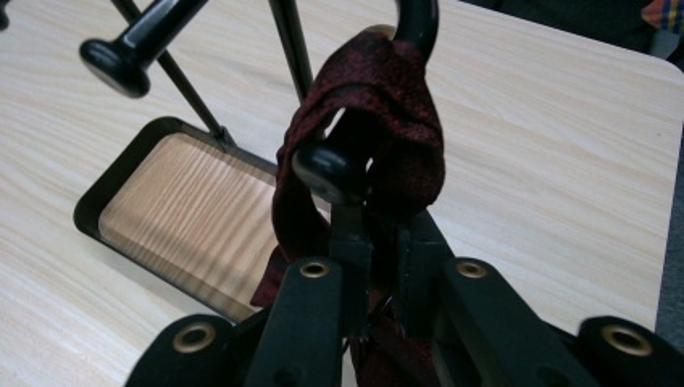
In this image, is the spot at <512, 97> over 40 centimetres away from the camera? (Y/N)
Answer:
N
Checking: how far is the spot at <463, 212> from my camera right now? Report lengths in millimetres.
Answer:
246 millimetres
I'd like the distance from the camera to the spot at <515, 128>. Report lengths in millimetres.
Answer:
273 millimetres
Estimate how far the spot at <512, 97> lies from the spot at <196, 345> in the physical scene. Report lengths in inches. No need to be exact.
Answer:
12 inches
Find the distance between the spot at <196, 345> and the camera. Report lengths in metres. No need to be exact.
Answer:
0.06 metres
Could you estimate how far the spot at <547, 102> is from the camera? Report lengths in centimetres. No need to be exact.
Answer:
28 centimetres
